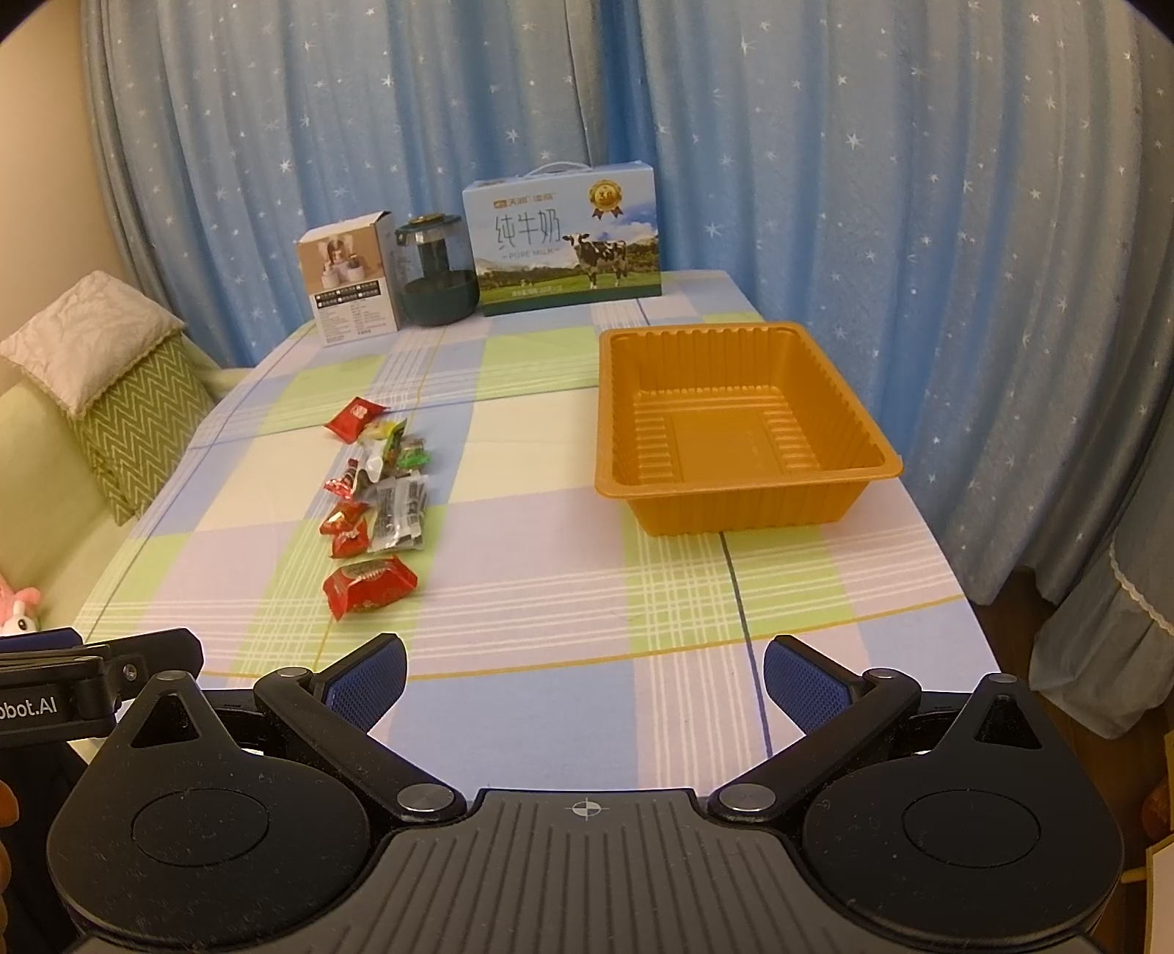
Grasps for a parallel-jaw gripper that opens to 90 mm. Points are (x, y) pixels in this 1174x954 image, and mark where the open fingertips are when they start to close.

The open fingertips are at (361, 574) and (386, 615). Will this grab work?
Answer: Yes

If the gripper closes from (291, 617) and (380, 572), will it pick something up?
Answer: No

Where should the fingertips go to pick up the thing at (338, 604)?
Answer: [[319, 614], [428, 570]]

